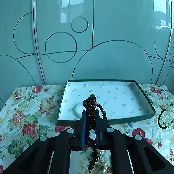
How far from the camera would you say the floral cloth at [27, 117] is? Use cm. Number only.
27.0
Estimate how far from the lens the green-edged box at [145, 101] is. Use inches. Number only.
12.2
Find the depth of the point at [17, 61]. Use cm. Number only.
37.8
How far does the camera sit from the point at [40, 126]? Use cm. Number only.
24.8
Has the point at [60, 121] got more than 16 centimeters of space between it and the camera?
yes
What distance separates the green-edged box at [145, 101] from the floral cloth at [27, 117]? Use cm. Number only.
46.6
